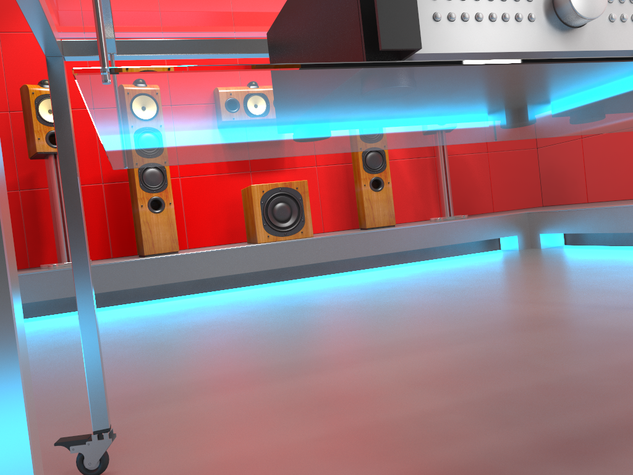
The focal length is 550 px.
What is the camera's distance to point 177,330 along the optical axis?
81.9 inches

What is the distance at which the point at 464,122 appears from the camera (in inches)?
30.4

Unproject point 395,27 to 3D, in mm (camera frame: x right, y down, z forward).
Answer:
(66, -175, 456)

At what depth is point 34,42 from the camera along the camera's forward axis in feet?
11.5

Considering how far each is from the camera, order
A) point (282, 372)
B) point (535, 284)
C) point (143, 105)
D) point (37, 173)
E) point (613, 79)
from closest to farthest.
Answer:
1. point (143, 105)
2. point (613, 79)
3. point (282, 372)
4. point (535, 284)
5. point (37, 173)

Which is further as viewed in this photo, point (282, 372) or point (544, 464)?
point (282, 372)

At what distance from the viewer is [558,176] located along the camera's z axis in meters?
4.50

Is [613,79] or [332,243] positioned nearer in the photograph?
[613,79]

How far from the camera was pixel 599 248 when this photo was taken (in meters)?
3.28

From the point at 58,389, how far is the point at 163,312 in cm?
123

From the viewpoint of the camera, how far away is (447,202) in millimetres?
3857

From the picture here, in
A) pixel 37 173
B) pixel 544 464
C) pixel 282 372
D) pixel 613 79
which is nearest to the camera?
pixel 613 79

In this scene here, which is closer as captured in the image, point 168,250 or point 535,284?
point 535,284

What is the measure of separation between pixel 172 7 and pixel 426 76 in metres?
0.47

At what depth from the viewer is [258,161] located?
396 centimetres

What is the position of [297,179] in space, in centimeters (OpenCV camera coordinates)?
(-14, -43, 405)

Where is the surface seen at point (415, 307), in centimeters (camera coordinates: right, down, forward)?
(36, 26, 200)

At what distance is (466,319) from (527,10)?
131cm

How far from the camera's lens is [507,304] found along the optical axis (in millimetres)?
1871

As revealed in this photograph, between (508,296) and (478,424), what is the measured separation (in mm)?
1211

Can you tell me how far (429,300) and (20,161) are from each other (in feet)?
9.18

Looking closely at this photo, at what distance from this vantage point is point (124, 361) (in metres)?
1.65

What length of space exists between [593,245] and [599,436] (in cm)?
299
